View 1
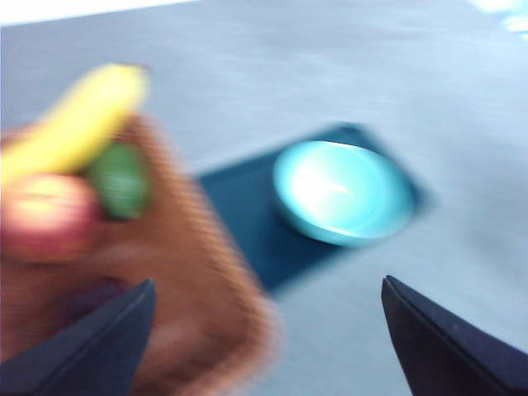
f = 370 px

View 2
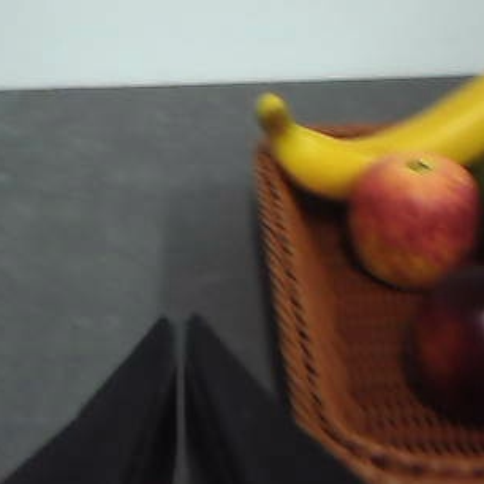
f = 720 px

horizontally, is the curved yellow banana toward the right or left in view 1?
left

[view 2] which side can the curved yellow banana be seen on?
right

